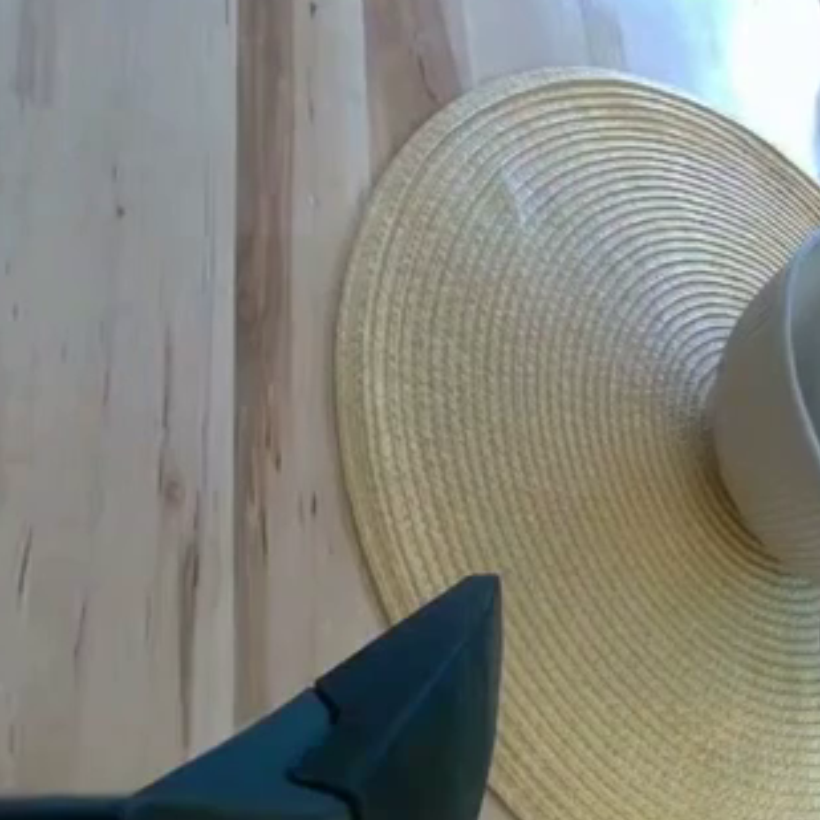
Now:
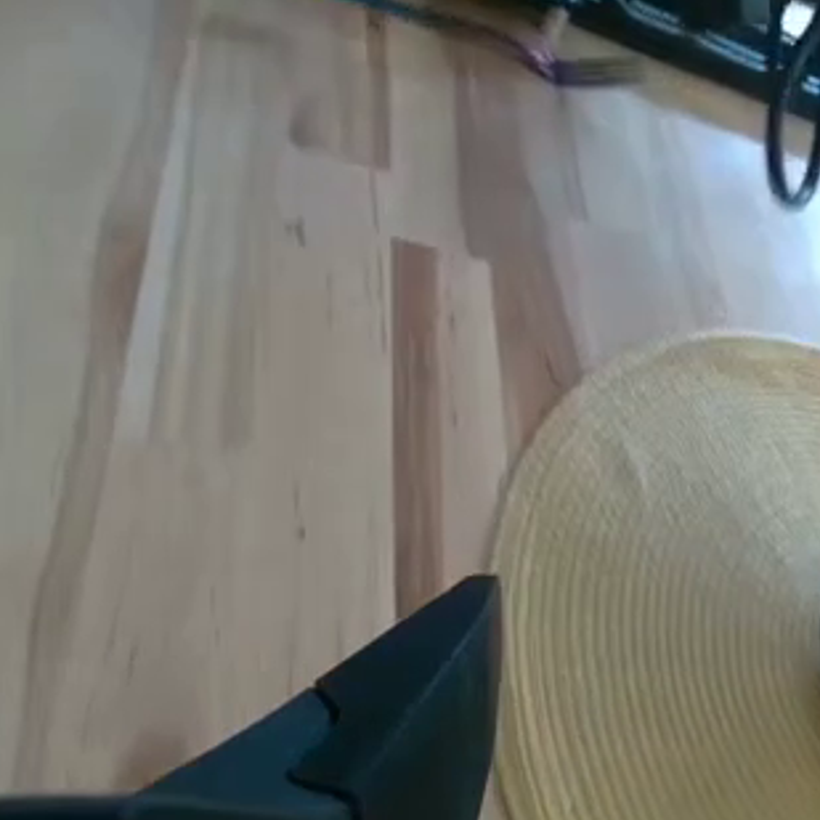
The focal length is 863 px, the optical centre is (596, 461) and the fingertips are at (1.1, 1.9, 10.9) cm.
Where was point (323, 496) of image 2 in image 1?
[149, 175]
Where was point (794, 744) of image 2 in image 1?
[663, 488]
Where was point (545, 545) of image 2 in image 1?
[408, 263]
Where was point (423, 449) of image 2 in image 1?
[271, 142]
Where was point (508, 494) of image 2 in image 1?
[369, 205]
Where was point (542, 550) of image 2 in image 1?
[405, 268]
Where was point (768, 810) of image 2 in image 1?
[629, 544]
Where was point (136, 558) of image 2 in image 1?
out of view
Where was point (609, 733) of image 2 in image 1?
[467, 454]
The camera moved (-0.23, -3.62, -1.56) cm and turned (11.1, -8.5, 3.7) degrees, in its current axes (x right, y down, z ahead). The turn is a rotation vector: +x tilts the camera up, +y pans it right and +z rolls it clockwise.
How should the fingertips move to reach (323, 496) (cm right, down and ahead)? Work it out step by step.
Same point in image 1: (149, 175)
Lens distortion: small
Without the rotation = (149, 175) rotated by (-11.1, 8.5, -3.7) degrees = (304, 385)
Parallax in y = 385 - 496 = -111 px
Pixels from centre = 385 - 461 = -76 px
Depth = (focal length * move down - pixels from centre * move ahead) / parallax = (863 * (-3.62) - (-76) * (-1.56)) / (-111) = (-3124.06 - 118.56) / (-111) = -3242.62 / (-111) = 29.2 cm
Right of the camera = (x - centre x) * depth / focal length = (323 - 596) * 29.2 / 863 = -9.2 cm
Down from the camera = (y - centre y) * depth / focal length = (496 - 461) * 29.2 / 863 = 1.2 cm
From the fingertips = (right, down, depth) - fingertips = (-9.2, 1.2, 29.2) - (1.1, 1.9, 10.9) = (-10.3, -0.7, 18.3) cm
Between the fingers? no
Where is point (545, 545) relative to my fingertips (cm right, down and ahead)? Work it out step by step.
Same point in image 1: (408, 263)
Lens distortion: small
Without the rotation = (408, 263) rotated by (-11.1, 8.5, -3.7) degrees = (535, 444)
Parallax in y = 444 - 545 = -101 px
Pixels from centre = 444 - 461 = -17 px
Depth = (focal length * move down - pixels from centre * move ahead) / parallax = (863 * (-3.62) - (-17) * (-1.56)) / (-101) = (-3124.06 - 26.52) / (-101) = -3150.58 / (-101) = 31.2 cm
Right of the camera = (x - centre x) * depth / focal length = (545 - 596) * 31.2 / 863 = -1.8 cm
Down from the camera = (y - centre y) * depth / focal length = (545 - 461) * 31.2 / 863 = 3.0 cm
From the fingertips = (right, down, depth) - fingertips = (-1.8, 3.0, 31.2) - (1.1, 1.9, 10.9) = (-2.9, 1.1, 20.3) cm
Between the fingers? no
